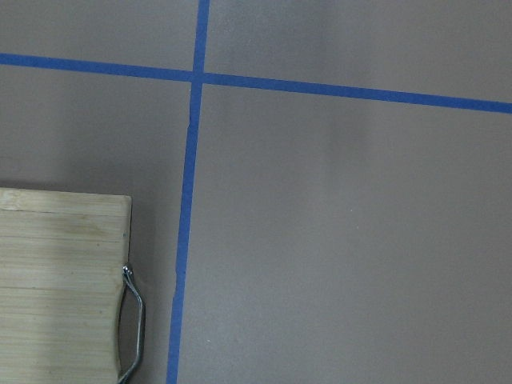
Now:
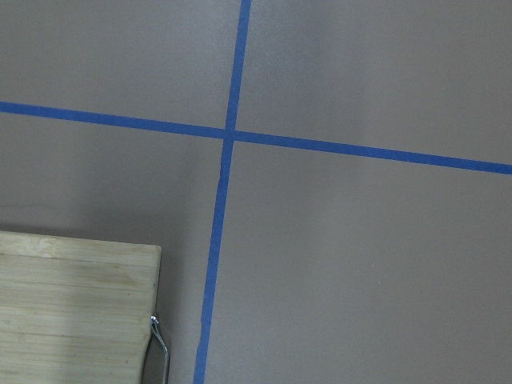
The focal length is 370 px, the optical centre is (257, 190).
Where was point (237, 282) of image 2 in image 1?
[211, 231]
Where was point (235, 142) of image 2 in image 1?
[204, 85]
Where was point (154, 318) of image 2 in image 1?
[126, 269]
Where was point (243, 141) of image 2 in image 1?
[212, 83]
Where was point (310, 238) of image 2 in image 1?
[286, 184]
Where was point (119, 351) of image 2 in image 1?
[92, 302]
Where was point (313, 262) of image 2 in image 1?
[289, 209]
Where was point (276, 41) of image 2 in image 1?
out of view
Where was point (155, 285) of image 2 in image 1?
[125, 235]
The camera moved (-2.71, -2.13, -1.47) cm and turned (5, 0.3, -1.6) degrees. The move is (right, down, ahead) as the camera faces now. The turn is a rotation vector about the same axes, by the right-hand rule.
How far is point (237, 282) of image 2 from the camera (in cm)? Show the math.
In image 1: (211, 231)
Lens distortion: small
Without the rotation = (211, 231) rotated by (-5, -0.3, 1.6) degrees = (207, 263)
Shift in x = 207 − 237 = -30 px
Pixels from centre = 207 − 257 = -50 px
Depth = (focal length × move right − pixels from centre × move ahead) ÷ shift = (370 × (-2.71) − (-50) × (-1.47)) ÷ (-30) = (-1002.7 − 73.5) ÷ (-30) = -1076.2 ÷ (-30) = 35.9 cm
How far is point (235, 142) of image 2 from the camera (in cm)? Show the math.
In image 1: (204, 85)
Lens distortion: small
Without the rotation = (204, 85) rotated by (-5, -0.3, 1.6) degrees = (206, 118)
Shift in x = 206 − 235 = -29 px
Pixels from centre = 206 − 257 = -51 px
Depth = (focal length × move right − pixels from centre × move ahead) ÷ shift = (370 × (-2.71) − (-51) × (-1.47)) ÷ (-29) = (-1002.7 − 74.97) ÷ (-29) = -1077.67 ÷ (-29) = 37.2 cm
